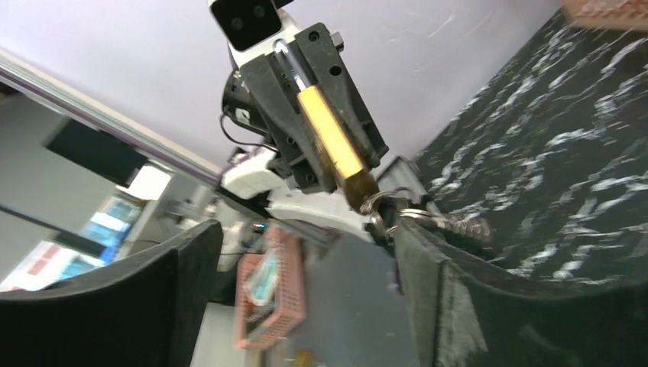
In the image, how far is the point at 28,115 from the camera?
2.989 meters

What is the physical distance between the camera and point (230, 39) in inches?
9.48

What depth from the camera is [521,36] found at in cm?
67.1

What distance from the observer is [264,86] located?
223 mm

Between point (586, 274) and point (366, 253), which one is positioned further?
point (366, 253)

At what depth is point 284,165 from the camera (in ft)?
1.265

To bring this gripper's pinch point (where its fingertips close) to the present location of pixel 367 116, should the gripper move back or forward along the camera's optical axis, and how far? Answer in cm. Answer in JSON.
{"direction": "forward", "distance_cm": 8.9}

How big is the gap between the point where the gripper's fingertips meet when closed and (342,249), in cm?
70.2

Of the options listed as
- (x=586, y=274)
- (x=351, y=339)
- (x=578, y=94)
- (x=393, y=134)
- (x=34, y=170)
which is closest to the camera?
(x=586, y=274)

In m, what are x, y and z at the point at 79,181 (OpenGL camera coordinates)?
(-2.210, 0.049, -2.960)

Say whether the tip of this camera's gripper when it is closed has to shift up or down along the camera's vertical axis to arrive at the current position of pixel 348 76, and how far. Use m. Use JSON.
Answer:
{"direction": "up", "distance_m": 0.093}

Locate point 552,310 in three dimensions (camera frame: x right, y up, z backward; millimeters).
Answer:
(35, -19, -51)

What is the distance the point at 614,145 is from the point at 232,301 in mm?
1551

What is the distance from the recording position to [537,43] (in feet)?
2.061

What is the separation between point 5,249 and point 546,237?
3.188 meters

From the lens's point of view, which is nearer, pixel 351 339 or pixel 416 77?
pixel 351 339

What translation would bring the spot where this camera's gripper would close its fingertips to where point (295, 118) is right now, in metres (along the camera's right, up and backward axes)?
(-0.010, 0.060, -0.056)

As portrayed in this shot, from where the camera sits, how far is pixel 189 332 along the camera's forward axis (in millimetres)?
114

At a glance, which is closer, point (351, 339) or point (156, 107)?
point (351, 339)

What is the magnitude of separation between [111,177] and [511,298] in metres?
0.965

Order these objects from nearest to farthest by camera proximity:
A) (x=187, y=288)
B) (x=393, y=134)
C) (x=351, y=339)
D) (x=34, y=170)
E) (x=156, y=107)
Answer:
(x=187, y=288) → (x=351, y=339) → (x=156, y=107) → (x=393, y=134) → (x=34, y=170)

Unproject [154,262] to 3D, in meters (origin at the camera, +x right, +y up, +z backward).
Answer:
(-0.048, -0.021, -0.093)

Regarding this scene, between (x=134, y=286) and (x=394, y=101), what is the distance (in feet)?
2.400

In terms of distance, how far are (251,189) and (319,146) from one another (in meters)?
0.393

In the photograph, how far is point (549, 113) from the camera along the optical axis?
1.741ft

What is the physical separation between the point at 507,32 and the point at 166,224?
0.946m

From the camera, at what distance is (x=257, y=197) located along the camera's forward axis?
1.921 feet
